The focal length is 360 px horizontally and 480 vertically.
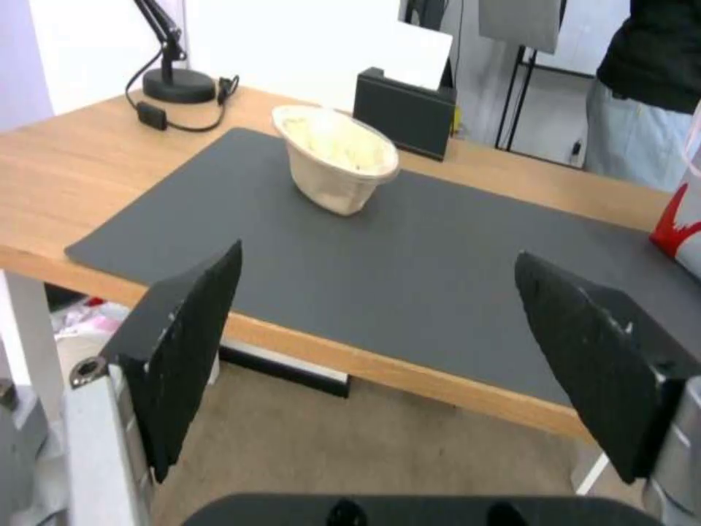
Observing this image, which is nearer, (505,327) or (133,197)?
(505,327)

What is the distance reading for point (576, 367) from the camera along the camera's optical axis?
0.097 m

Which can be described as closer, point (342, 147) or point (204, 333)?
point (204, 333)

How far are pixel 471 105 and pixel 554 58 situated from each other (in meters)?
0.650

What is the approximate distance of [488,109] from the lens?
3014 mm

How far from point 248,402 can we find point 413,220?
91.2 cm

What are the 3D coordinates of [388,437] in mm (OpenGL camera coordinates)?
(134, -434, -1182)

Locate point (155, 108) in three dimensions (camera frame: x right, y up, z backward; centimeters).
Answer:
(-32.9, 19.9, -60.2)

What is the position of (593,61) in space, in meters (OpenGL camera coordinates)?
(1.769, 1.097, -2.540)

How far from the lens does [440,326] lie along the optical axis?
363mm

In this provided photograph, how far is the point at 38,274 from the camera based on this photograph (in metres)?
0.355

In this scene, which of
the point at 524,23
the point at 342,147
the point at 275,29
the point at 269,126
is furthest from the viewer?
the point at 524,23

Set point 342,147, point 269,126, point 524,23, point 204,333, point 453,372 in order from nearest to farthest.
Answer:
point 204,333 < point 453,372 < point 342,147 < point 269,126 < point 524,23

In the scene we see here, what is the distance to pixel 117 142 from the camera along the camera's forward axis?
0.546 metres

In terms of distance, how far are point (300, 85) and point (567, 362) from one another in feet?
2.956

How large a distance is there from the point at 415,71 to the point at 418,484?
2.880 ft

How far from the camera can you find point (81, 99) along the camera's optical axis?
838mm

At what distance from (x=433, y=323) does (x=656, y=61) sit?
122.5 cm

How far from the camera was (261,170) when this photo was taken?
54.8cm

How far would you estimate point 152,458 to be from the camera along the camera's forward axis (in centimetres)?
7.9

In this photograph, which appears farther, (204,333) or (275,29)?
(275,29)

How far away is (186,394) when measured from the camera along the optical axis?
0.092 metres

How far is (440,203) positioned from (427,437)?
32.31 inches
